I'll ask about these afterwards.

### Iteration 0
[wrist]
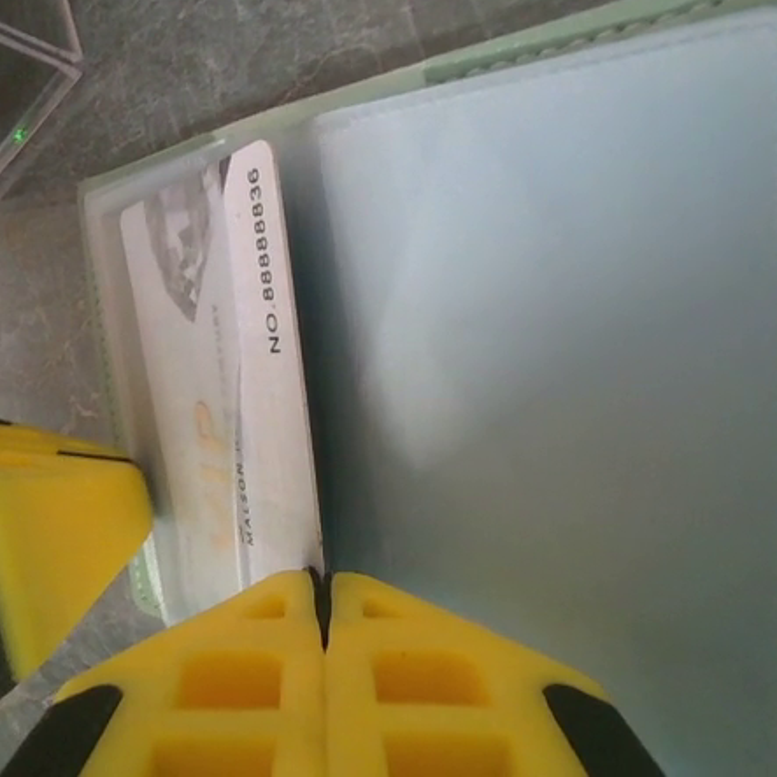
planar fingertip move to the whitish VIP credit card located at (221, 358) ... Left: 1.7cm / up: 2.4cm.

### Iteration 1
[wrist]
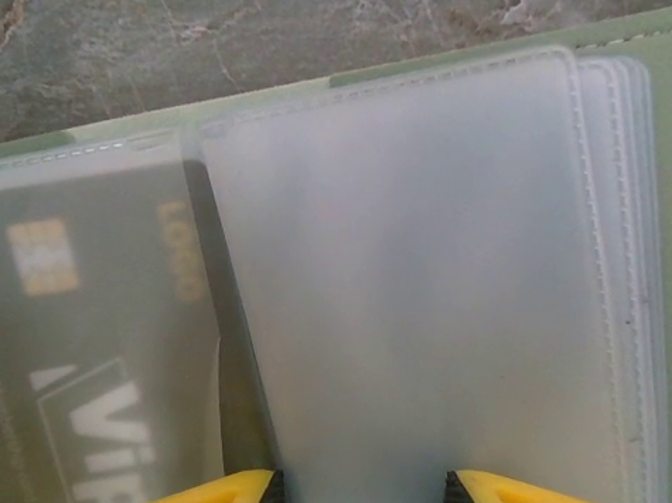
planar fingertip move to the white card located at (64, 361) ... Left: 5.2cm / up: 2.0cm.

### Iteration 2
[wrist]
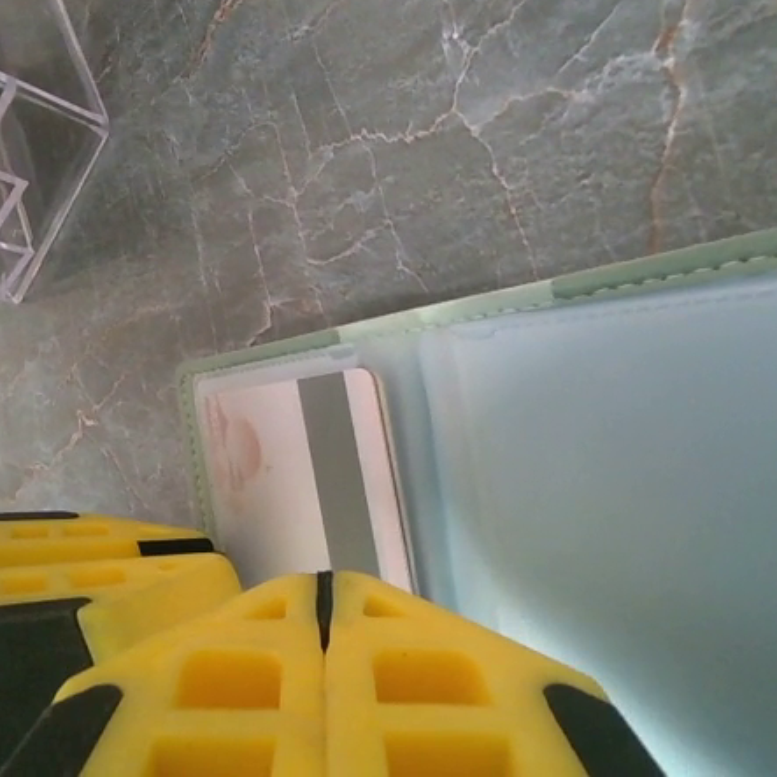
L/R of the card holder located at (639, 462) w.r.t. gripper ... Right.
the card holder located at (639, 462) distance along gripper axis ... 0.7cm.
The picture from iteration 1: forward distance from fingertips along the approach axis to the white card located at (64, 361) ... 1.0cm.
